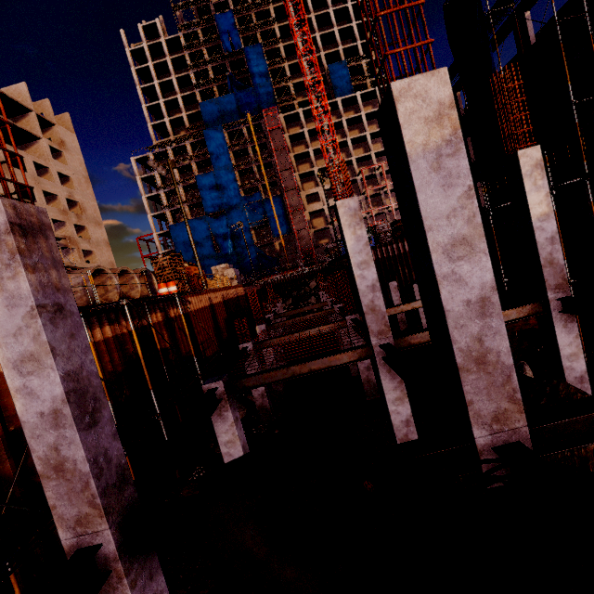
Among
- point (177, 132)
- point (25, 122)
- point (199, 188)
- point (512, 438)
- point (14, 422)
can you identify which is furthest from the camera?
point (177, 132)

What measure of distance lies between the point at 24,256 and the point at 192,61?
3320 inches

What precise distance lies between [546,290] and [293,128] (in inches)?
2656

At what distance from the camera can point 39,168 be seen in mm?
43531

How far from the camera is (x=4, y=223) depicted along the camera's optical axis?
328 centimetres

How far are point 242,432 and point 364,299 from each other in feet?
17.9

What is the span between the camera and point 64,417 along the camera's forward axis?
343 centimetres

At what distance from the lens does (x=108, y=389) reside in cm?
1020

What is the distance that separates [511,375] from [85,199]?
61783 mm

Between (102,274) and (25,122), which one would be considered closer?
(102,274)

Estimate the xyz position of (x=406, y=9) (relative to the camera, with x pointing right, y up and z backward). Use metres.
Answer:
(1.15, 3.03, -3.13)

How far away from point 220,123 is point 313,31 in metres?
30.7

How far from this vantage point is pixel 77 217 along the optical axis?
46188 millimetres

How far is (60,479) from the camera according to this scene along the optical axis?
3.49 meters

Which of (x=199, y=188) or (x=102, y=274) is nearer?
(x=102, y=274)

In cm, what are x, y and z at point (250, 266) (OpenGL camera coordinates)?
(-961, 618, -6088)

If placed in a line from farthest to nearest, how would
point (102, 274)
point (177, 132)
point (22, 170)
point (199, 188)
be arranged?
point (177, 132) → point (199, 188) → point (102, 274) → point (22, 170)

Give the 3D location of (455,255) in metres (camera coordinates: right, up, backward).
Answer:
(1.72, 0.45, -3.23)

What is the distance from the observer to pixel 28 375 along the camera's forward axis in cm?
340

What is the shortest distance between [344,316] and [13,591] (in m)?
12.2

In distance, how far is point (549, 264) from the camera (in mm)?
8133

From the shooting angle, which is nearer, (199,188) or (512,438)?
(512,438)

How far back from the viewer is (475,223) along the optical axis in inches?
126
